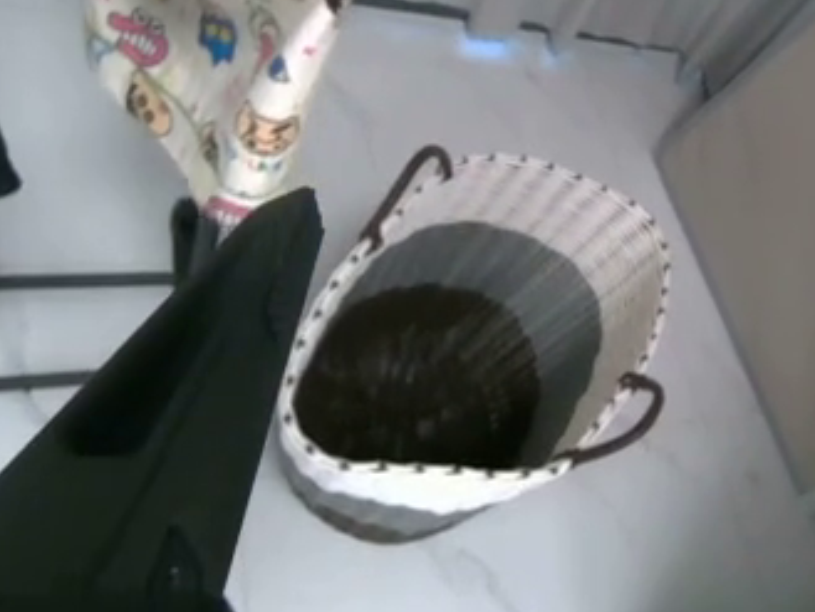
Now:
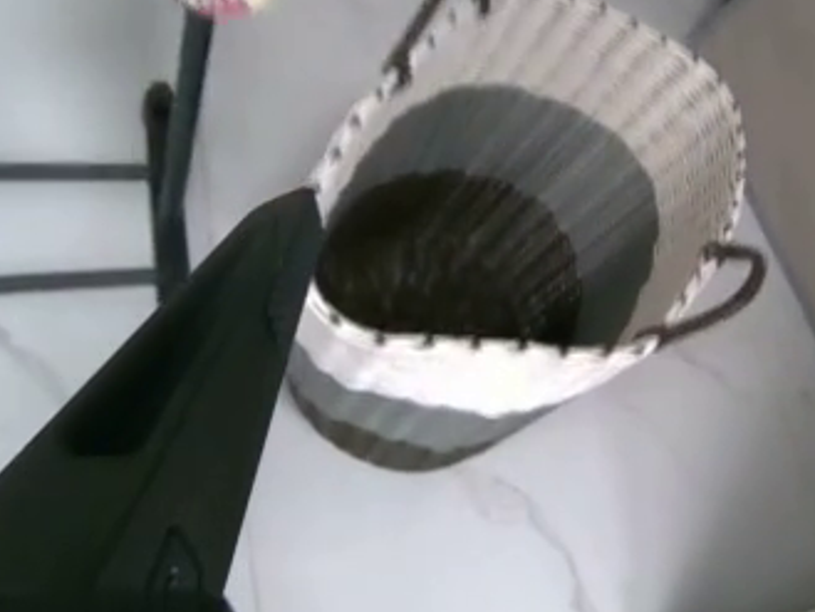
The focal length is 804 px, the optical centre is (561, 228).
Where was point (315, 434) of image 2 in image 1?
[305, 510]
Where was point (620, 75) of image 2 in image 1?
[569, 214]
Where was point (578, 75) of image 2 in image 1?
[534, 214]
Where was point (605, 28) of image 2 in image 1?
[554, 181]
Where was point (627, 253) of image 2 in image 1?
[574, 363]
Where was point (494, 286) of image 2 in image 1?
[468, 376]
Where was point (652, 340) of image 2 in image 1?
[565, 462]
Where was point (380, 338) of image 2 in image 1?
[344, 465]
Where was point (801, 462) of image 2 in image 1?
[743, 538]
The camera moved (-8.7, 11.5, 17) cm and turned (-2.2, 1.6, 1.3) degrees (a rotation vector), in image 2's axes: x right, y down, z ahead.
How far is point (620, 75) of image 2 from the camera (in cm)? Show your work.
Match in image 1: (569, 214)
Lens distortion: small
With the camera's turn undone = (569, 214) rotated by (2.2, -1.6, -1.3) degrees = (546, 183)
Disparity in y = 183 - 75 = 108 px
Pixels from centre = 183 - 228 = -45 px
Depth = (focal length · move down - pixels from centre · move ahead) / disparity = (804 · 11.5 - (-45) · 17) / 108 = (9246 - (-765)) / 108 = 10011 / 108 = 92.7 cm
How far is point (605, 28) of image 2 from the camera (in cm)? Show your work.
Match in image 1: (554, 181)
Lens distortion: small
With the camera's turn undone = (554, 181) rotated by (2.2, -1.6, -1.3) degrees = (530, 150)
Disparity in y = 150 - 28 = 122 px
Pixels from centre = 150 - 228 = -78 px
Depth = (focal length · move down - pixels from centre · move ahead) / disparity = (804 · 11.5 - (-78) · 17) / 122 = (9246 - (-1326)) / 122 = 10572 / 122 = 86.7 cm
